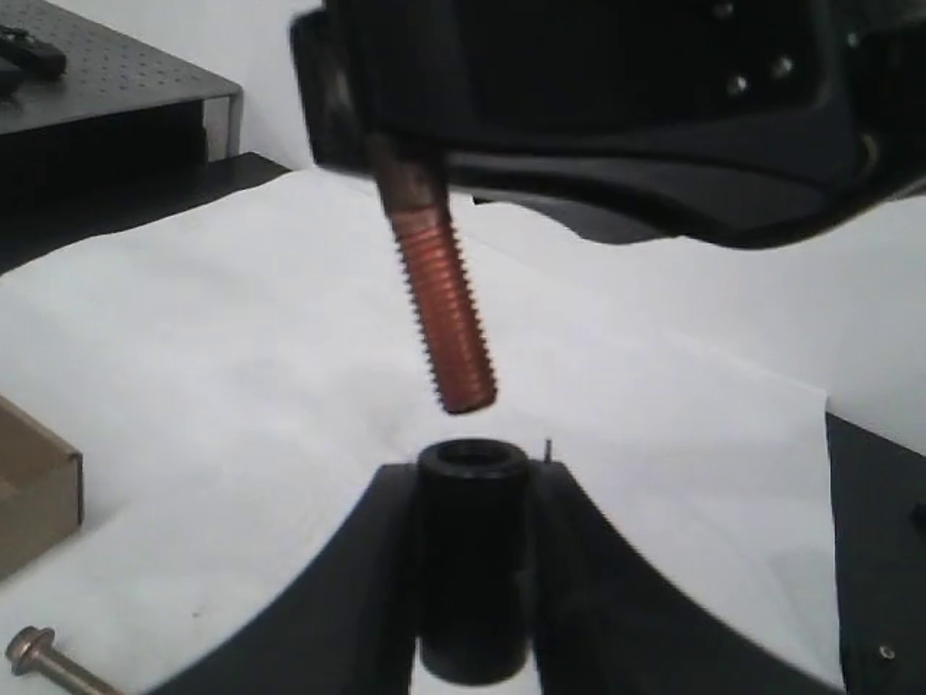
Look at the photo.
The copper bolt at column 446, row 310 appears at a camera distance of 11 cm.
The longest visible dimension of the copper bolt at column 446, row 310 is 4 cm.
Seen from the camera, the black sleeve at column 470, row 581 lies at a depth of 11 cm.
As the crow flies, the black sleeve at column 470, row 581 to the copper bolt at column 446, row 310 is 4 cm.
